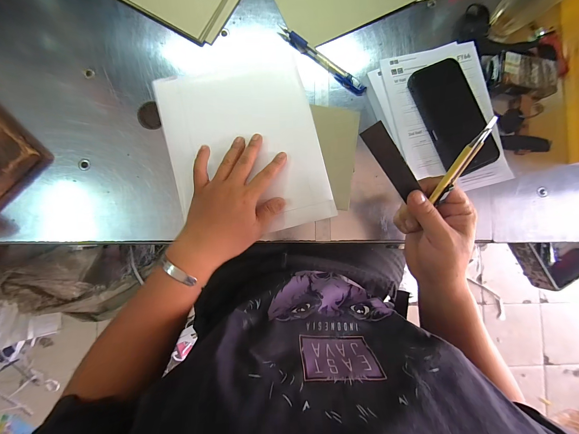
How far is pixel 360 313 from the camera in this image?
0.948 ft

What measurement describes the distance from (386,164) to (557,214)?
14.01 inches

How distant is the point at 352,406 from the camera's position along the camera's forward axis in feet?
0.589

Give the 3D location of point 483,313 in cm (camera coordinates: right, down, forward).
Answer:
(90.6, 44.9, 119.0)

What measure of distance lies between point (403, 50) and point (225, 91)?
284 millimetres

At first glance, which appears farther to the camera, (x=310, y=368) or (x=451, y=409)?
(x=310, y=368)

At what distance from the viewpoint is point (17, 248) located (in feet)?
2.142

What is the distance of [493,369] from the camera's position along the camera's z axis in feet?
0.991

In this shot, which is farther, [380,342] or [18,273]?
[18,273]

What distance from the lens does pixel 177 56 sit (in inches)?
14.90

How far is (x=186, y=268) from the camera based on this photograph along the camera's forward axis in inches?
11.69

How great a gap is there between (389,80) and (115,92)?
398 millimetres

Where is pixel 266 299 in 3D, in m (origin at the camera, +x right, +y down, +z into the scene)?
(-0.028, 0.100, 0.310)

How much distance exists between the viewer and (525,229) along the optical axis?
399mm

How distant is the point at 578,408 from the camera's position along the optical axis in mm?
1113

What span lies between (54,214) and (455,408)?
49.6 cm

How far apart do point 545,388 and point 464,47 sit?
5.033 feet

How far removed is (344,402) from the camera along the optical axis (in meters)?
0.182

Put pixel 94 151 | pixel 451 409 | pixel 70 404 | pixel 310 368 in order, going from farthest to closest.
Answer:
pixel 94 151
pixel 70 404
pixel 310 368
pixel 451 409

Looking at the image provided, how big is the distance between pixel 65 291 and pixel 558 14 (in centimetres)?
126.2

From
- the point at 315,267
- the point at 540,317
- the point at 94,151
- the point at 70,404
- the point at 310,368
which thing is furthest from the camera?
the point at 540,317

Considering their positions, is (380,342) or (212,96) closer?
(380,342)

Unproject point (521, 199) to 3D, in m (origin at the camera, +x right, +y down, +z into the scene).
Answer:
(0.366, -0.027, 0.403)
